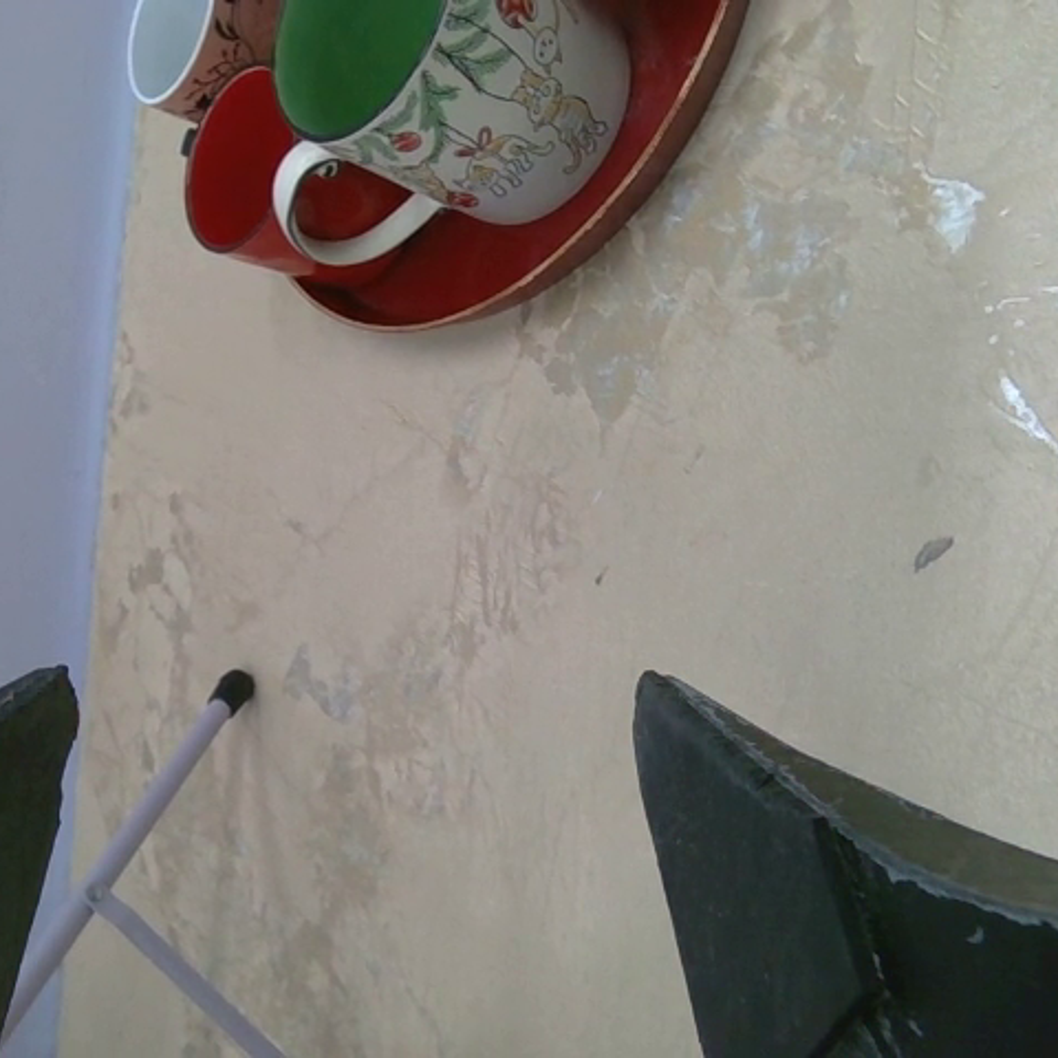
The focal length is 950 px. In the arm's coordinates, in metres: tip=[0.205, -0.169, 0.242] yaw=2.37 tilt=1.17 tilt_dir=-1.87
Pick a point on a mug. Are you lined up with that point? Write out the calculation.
Mug: pixel (457, 93)
Spot straight below the gripper: (895, 675)
Offset right in the image ≈ -0.103 m
Offset up in the image ≈ 0.206 m
Image right, in the arm's axes = (cos(yaw), sin(yaw)) = (cos(2.37), sin(2.37)) = (-0.717, 0.697)
Image up, in the arm's axes = (-sin(yaw), cos(yaw)) = (-0.697, -0.717)
Move = offset right * image right + offset up * image up = -0.103 * (-0.717, 0.697) + 0.206 * (-0.697, -0.717) = (-0.070, -0.219) m
Target = tip + move = (0.205, -0.169) + (-0.070, -0.219) = (0.135, -0.388) m
Length of the move = sqrt((-0.070)^2 + (-0.219)^2) = 0.230 m
Lined up (within 0.02 m)? 0.230 >= 0.02, so no
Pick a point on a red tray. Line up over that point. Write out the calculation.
Red tray: pixel (470, 270)
Spot straight below the gripper: (895, 675)
Offset right in the image ≈ -0.174 m
Offset up in the image ≈ 0.186 m
Image right, in the arm's axes = (cos(yaw), sin(yaw)) = (cos(2.37), sin(2.37)) = (-0.717, 0.697)
Image up, in the arm's axes = (-sin(yaw), cos(yaw)) = (-0.697, -0.717)
Move = offset right * image right + offset up * image up = -0.174 * (-0.717, 0.697) + 0.186 * (-0.697, -0.717) = (-0.005, -0.255) m
Target = tip + move = (0.205, -0.169) + (-0.005, -0.255) = (0.200, -0.424) m
Length of the move = sqrt((-0.005)^2 + (-0.255)^2) = 0.255 m
Lined up before moving (within 0.02 m)? 0.255 >= 0.02, so no
